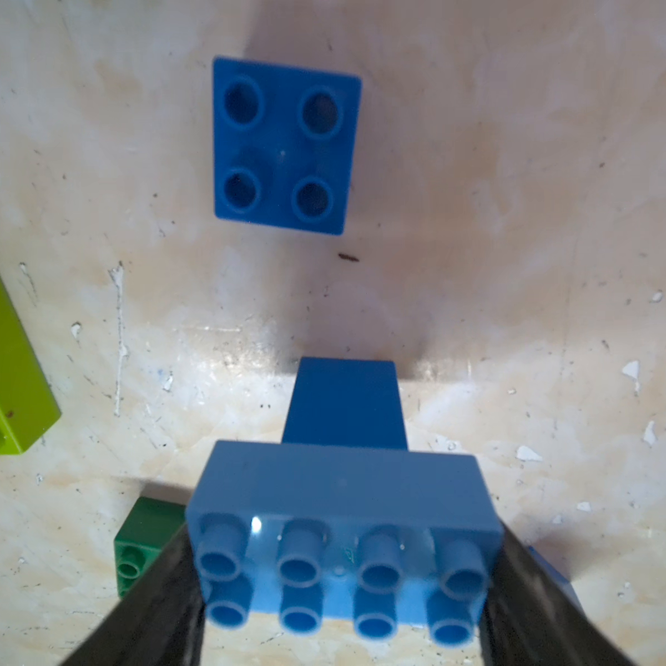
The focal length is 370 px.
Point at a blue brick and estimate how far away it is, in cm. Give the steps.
Position in the image: (345, 404)
Edge pixels: (291, 399), (401, 406)
Apparent size = √((401 - 291)² + (406 - 399)²) = 110 px
True size ≈ 3.2 cm
Distance = focal length × true size / apparent size = 370 × 3.2 / 110 = 10.8 cm
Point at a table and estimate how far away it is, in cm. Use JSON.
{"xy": [622, 231], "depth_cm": 10.5}
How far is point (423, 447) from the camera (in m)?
0.140
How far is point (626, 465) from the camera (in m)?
0.138
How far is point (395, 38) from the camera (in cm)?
9.0
